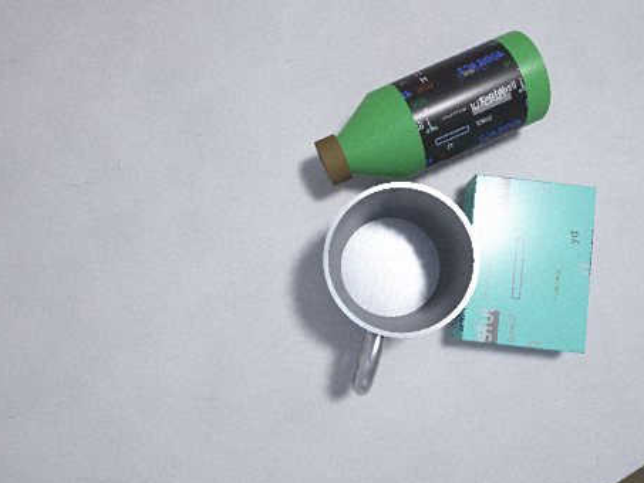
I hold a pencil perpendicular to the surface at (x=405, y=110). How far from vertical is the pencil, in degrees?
5 degrees.
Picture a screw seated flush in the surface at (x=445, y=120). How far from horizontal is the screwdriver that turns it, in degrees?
66 degrees.
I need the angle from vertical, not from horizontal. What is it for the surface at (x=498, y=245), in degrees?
90 degrees.
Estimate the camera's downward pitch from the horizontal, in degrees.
83 degrees.
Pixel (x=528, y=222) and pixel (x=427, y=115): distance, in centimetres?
9.3 cm.
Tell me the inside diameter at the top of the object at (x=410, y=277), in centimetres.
7.8 cm.
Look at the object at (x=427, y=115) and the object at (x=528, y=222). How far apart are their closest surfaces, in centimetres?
1.5 cm.
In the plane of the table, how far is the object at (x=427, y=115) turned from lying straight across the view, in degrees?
24 degrees.
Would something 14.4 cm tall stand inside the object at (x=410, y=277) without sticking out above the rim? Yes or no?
No.
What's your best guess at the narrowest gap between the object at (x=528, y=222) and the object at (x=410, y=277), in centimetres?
0.7 cm.
